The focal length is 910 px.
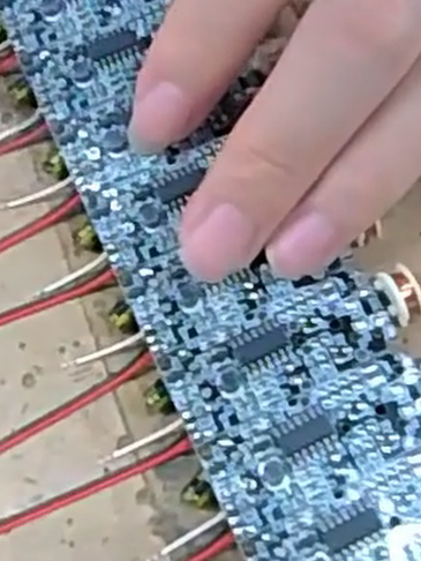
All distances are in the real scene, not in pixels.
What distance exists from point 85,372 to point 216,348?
0.023 meters

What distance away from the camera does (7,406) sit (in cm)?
15.7

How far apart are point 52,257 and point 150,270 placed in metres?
0.020

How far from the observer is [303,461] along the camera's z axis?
0.142 meters

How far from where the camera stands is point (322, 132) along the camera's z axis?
0.138 meters

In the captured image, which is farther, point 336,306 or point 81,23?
point 81,23

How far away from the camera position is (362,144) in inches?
5.53

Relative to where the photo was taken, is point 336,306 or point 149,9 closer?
point 336,306

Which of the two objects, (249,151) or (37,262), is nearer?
(249,151)

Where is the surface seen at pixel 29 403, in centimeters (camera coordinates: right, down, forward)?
(-3.0, 2.0, 15.6)

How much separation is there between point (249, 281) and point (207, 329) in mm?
11

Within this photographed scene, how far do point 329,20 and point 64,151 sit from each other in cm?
5.6

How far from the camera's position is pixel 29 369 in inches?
6.25

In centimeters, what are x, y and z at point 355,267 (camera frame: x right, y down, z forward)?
(2.4, -0.2, 15.2)

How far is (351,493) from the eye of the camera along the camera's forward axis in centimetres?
14.0

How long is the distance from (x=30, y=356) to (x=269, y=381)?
1.64 inches

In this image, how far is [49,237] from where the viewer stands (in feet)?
0.543

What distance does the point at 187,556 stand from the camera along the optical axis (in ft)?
0.478

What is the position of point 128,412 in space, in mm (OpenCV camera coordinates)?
(-13, 22, 154)

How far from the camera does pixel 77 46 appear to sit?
0.558 ft
